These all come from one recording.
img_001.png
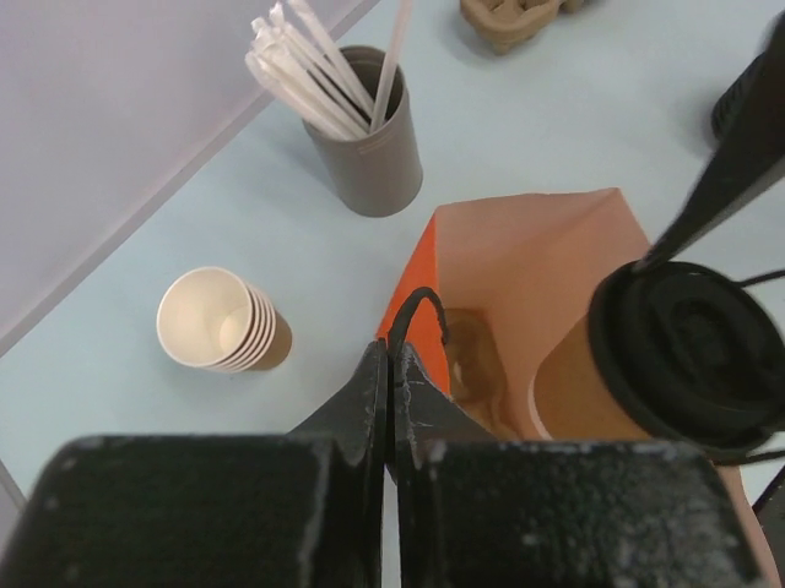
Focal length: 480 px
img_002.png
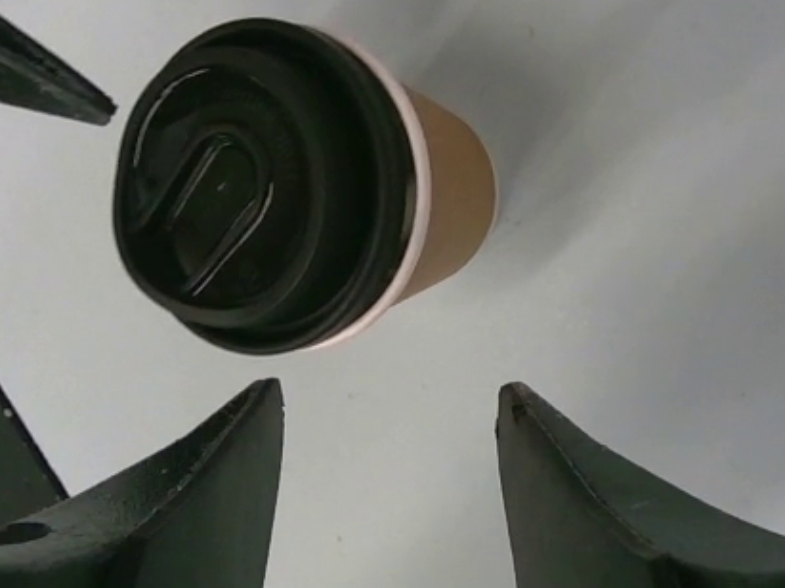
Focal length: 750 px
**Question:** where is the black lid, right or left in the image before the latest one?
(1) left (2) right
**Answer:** 2

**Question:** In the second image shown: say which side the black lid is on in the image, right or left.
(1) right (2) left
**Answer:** 2

